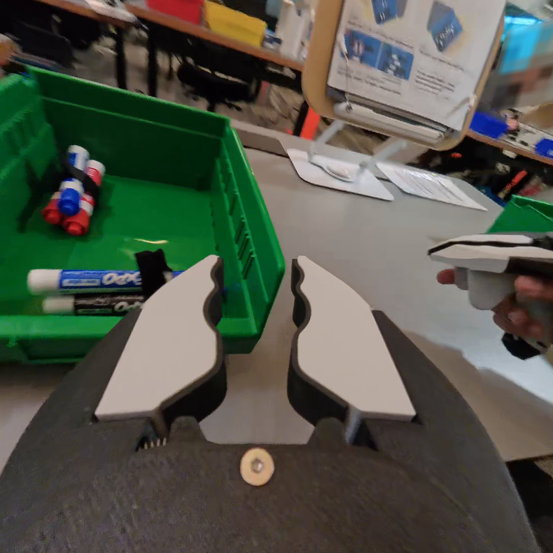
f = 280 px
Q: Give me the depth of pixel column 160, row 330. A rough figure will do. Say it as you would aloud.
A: Eight centimetres.
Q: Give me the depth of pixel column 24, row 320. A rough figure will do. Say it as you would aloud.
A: Fifteen centimetres.
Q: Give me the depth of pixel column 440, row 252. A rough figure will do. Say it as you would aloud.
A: Twenty-seven centimetres.
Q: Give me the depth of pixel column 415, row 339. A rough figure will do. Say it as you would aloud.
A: Thirty-two centimetres.
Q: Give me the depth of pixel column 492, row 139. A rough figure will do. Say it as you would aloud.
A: Two hundred fifteen centimetres.
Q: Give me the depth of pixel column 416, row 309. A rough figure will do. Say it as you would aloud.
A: Thirty-six centimetres.
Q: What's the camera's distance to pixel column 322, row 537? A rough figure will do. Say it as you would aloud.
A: Four centimetres.
